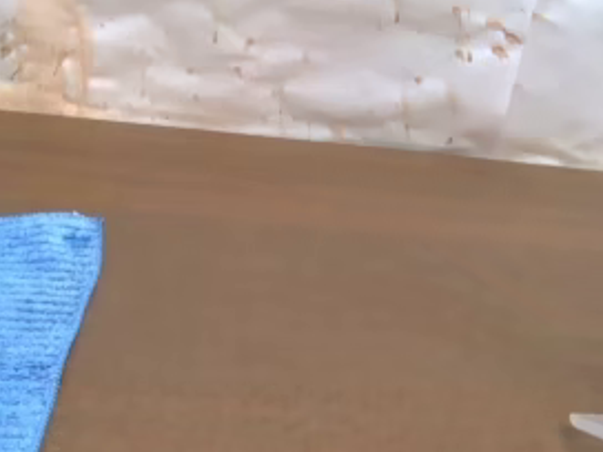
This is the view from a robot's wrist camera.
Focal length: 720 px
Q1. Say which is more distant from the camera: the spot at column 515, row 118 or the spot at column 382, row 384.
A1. spot at column 515, row 118

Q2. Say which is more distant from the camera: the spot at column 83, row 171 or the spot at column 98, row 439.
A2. spot at column 83, row 171

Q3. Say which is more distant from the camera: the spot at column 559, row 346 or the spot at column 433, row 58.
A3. spot at column 433, row 58

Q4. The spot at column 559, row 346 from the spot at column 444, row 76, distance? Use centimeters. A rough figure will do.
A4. 28

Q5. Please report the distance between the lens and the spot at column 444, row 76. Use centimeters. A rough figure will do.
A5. 62

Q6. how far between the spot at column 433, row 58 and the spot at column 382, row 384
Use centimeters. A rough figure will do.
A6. 33

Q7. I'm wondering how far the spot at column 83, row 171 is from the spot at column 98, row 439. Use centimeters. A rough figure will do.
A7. 25

